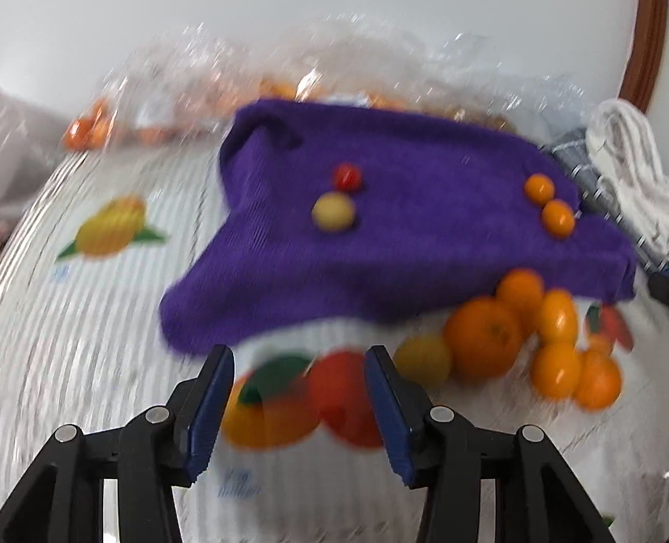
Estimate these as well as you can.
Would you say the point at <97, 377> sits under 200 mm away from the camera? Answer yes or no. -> yes
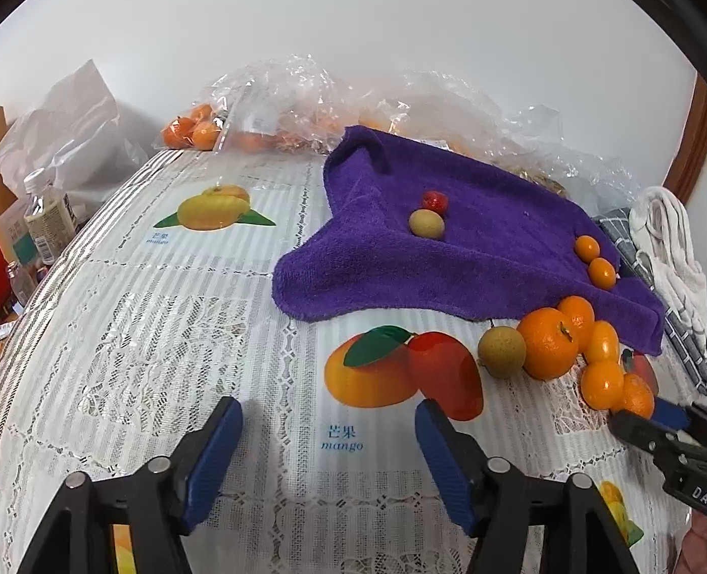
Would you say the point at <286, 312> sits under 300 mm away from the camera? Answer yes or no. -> yes
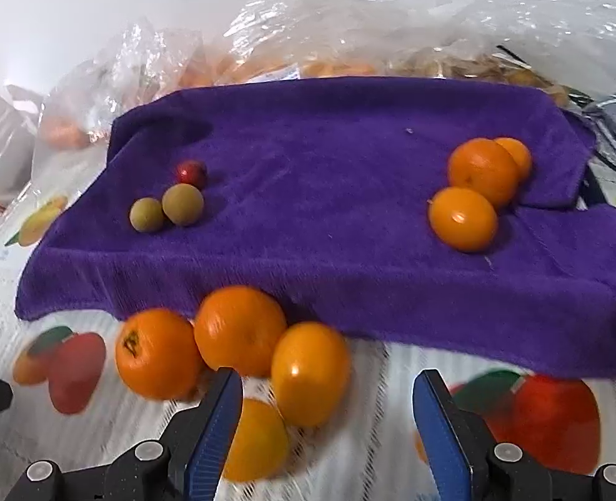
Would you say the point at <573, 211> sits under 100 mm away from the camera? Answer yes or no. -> no
